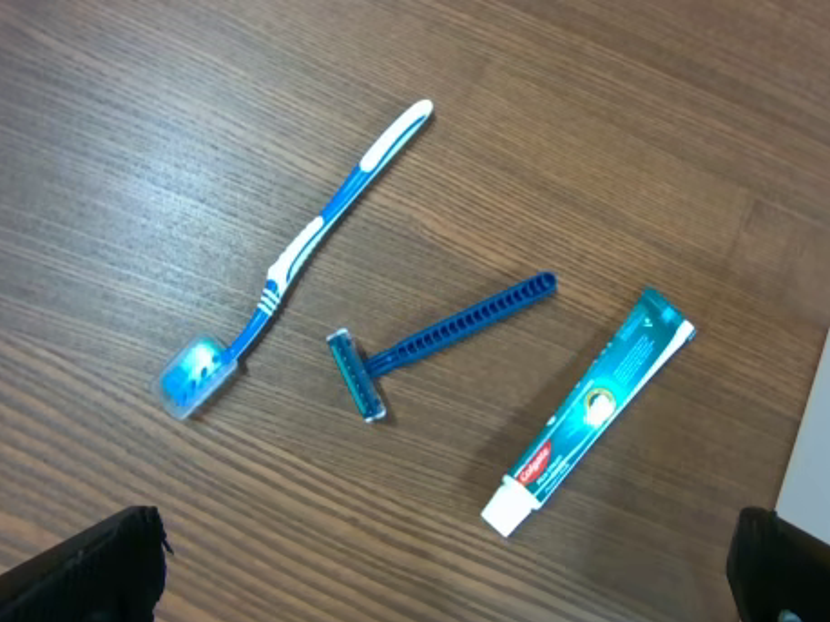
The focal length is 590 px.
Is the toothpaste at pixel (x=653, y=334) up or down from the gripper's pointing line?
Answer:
Down.
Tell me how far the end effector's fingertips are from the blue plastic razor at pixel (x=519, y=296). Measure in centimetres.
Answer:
Roughly 20.1 cm.
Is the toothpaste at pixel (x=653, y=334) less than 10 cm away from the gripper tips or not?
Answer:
No.
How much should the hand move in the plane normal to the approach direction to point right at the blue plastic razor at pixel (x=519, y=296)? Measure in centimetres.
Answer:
Right by 3.4 cm, down by 4.0 cm.
